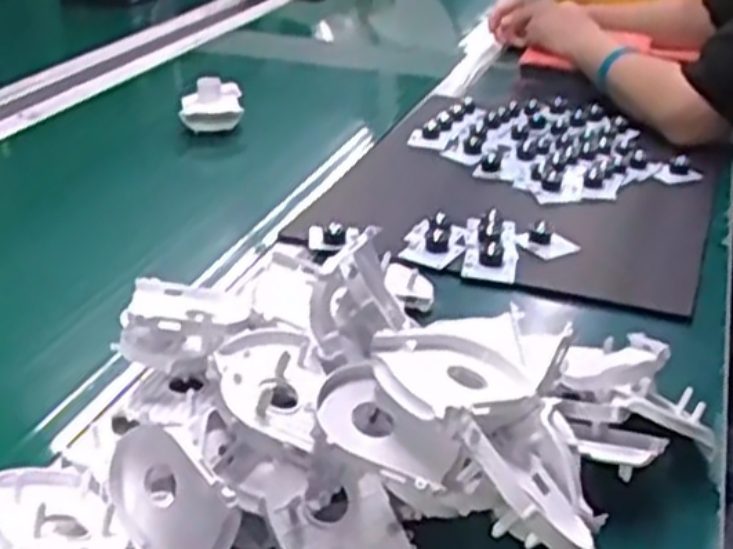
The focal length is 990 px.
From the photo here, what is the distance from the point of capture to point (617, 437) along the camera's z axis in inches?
24.18

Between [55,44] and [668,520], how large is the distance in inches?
53.95

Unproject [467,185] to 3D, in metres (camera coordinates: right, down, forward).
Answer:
(0.101, -0.089, 0.997)

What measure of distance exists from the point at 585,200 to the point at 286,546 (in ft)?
1.90

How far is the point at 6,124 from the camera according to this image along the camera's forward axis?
3.582ft

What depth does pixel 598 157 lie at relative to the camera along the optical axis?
102.4 cm

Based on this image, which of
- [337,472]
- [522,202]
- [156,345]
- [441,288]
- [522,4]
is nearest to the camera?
[337,472]

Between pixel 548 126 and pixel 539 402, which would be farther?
pixel 548 126

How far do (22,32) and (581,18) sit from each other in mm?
933

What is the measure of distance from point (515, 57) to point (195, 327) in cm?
84.3

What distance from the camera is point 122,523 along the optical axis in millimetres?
533

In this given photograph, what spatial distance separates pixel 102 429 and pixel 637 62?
2.450ft

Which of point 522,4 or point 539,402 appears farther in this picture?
point 522,4

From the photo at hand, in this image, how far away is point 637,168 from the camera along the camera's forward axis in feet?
3.33

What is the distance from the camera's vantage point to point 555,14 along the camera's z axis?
1203 mm

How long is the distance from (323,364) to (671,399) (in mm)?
241

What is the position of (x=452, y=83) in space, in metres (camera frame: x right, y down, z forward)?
(0.109, -0.244, 1.272)

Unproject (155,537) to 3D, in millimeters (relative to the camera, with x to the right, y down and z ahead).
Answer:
(-112, 140, 526)

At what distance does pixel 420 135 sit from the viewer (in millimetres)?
1082

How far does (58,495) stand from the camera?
1.722 feet

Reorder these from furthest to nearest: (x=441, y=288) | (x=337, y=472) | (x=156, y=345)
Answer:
(x=441, y=288)
(x=156, y=345)
(x=337, y=472)

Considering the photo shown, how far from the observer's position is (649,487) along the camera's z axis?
0.59 meters

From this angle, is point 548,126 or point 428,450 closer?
point 428,450
